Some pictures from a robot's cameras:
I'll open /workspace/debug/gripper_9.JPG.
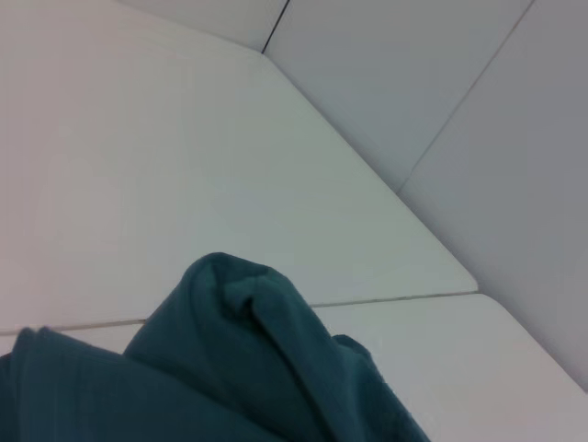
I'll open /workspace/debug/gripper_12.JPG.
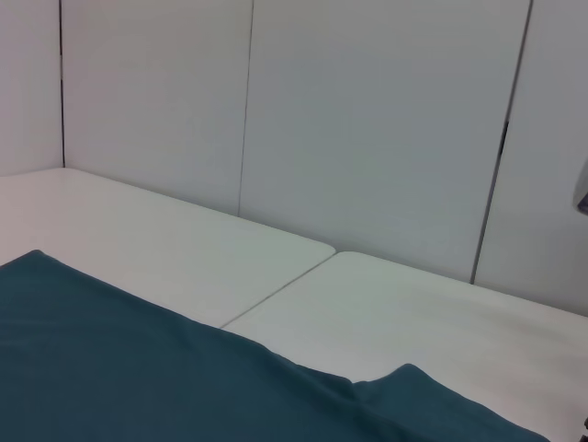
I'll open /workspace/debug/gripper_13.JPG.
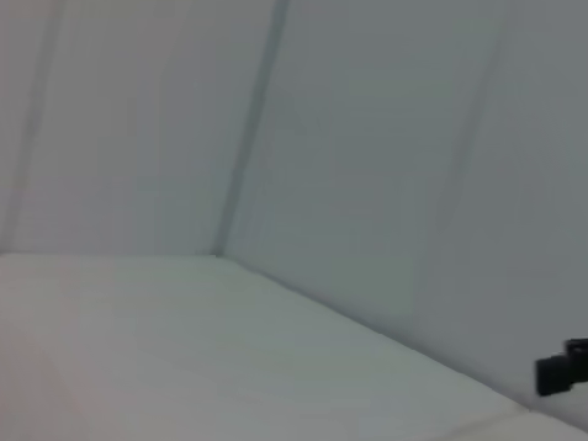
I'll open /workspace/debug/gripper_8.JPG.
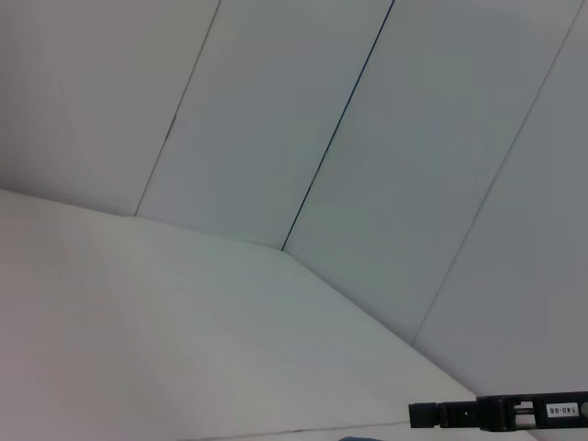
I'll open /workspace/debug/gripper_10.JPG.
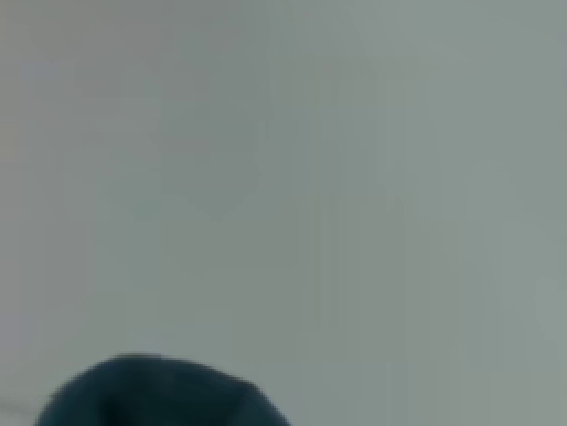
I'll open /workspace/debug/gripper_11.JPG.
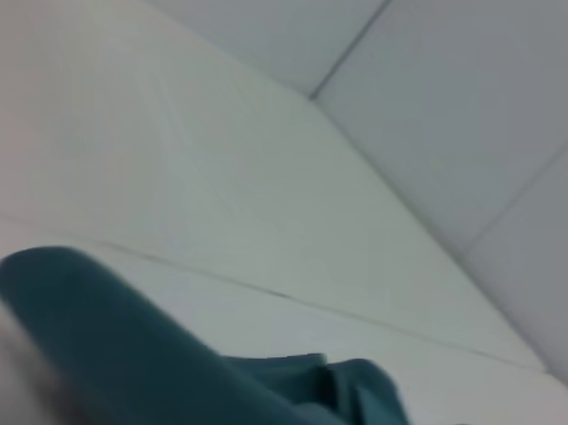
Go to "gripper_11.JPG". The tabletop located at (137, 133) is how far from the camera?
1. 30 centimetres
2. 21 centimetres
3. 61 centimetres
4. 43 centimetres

3.

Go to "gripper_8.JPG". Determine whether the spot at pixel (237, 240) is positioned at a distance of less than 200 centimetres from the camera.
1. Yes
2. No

1.

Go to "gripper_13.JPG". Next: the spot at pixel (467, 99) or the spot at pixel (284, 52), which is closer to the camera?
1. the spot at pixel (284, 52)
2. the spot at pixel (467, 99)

2.

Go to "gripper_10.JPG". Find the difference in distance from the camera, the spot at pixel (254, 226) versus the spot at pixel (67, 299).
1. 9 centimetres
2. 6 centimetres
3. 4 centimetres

1.

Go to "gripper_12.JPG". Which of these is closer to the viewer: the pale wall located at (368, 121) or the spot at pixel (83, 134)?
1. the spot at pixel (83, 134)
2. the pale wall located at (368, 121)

2.

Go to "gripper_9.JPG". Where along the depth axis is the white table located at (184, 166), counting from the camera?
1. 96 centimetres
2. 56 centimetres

2.

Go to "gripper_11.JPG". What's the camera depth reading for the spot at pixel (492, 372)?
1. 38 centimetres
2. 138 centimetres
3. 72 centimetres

3.

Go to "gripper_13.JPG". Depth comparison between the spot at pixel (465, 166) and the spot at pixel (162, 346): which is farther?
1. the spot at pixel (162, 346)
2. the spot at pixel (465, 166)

2.

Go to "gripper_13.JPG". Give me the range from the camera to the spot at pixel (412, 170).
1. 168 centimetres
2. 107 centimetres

2.

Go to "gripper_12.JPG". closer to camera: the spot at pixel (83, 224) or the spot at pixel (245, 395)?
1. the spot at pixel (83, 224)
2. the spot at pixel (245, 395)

2.

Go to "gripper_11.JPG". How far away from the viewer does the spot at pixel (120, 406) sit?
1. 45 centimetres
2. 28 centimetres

2.

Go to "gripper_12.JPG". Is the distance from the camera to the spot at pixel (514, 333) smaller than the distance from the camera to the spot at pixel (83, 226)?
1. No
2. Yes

2.

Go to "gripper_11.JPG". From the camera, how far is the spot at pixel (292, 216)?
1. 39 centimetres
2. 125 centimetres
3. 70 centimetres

3.

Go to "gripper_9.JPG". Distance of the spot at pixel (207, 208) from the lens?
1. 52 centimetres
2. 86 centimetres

1.

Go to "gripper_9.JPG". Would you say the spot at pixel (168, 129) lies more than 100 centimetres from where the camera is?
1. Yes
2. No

2.

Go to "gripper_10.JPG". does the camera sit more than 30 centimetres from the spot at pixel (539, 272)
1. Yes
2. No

1.

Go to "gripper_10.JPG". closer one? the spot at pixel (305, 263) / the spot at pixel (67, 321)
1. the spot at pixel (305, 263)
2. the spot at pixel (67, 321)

2.

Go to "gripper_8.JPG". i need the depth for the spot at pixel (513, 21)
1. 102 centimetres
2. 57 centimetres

1.

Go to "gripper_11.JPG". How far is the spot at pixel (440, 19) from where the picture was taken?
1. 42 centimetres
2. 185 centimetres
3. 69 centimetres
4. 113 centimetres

4.

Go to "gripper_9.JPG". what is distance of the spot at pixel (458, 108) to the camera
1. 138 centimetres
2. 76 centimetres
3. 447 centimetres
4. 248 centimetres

2.

